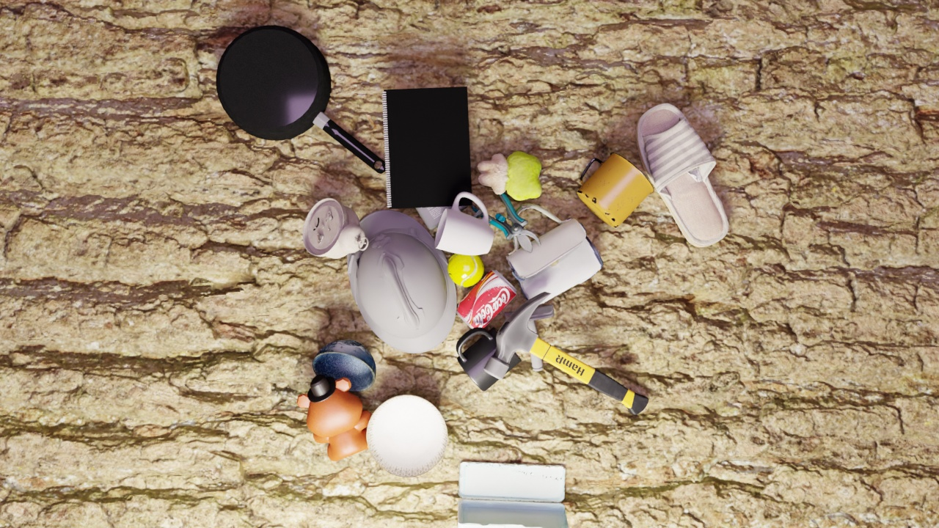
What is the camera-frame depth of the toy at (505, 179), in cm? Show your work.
Opposite edges: (477, 168), (541, 168)
Real size across the line of sight ≈ 11.6 cm
Size in pixels = 541 - 477 = 64 px
Focal length ≈ 670 px
Distance = focal length × real size / size in pixels = 670 × 11.6 / 64 = 121.4 cm
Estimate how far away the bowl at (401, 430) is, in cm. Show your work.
Opposite edges: (407, 394), (407, 477)
Real size across the line of sight ≈ 14.9 cm
Size in pixels = 477 - 394 = 83 px
Distance = focal length × real size / size in pixels = 670 × 14.9 / 83 = 120.3 cm
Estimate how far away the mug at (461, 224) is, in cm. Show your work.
Opposite edges: (464, 191), (464, 255)
Real size across the line of sight ≈ 11.0 cm
Size in pixels = 255 - 191 = 64 px
Distance = focal length × real size / size in pixels = 670 × 11.0 / 64 = 115.2 cm
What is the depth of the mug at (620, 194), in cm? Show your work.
Opposite edges: (588, 162), (635, 209)
Real size across the line of sight ≈ 11.7 cm
Size in pixels = √((635 - 588)² + (209 - 162)²) = 66 px
Distance = focal length × real size / size in pixels = 670 × 11.7 / 66 = 118.8 cm
